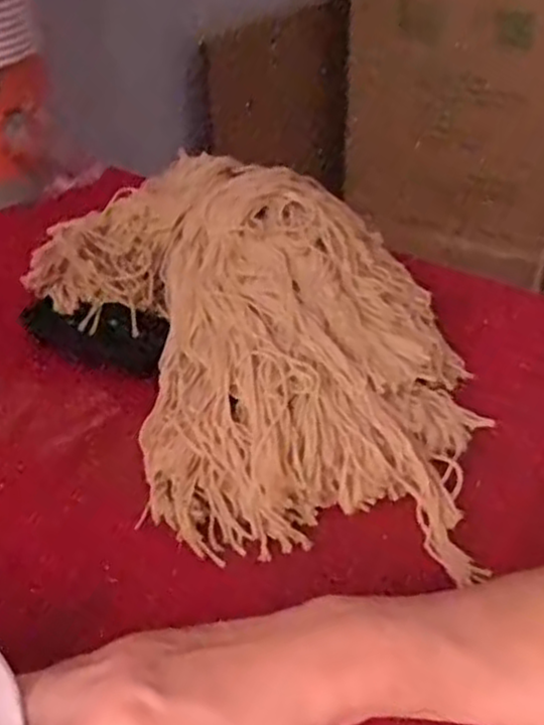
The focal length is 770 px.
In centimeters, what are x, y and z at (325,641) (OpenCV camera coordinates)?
(2.0, 10.6, 28.8)

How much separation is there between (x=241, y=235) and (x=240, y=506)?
0.610 ft

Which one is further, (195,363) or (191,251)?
(191,251)

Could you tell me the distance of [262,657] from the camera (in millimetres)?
284

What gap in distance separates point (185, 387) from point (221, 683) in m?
0.220

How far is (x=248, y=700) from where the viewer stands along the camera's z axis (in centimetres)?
27.6

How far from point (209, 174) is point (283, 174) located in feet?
0.301

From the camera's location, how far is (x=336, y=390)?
0.443m

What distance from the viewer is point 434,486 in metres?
0.430

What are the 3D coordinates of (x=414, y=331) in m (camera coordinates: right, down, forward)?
(0.095, -0.021, 0.510)

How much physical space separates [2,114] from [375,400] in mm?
483

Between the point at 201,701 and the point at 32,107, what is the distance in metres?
0.619

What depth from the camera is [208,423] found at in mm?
434

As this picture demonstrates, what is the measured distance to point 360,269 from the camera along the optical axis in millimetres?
515

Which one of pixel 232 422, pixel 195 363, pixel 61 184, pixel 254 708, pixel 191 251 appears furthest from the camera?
pixel 61 184

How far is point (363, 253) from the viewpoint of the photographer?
21.01 inches

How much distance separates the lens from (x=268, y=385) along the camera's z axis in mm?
440

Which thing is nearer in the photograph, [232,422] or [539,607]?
[539,607]

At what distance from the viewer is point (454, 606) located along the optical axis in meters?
0.308

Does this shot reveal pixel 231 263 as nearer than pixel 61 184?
Yes

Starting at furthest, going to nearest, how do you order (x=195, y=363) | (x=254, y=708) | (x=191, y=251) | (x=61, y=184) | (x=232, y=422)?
(x=61, y=184) → (x=191, y=251) → (x=195, y=363) → (x=232, y=422) → (x=254, y=708)

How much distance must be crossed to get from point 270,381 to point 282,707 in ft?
0.653

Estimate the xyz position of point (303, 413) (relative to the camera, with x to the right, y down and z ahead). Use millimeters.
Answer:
(18, 28, 427)
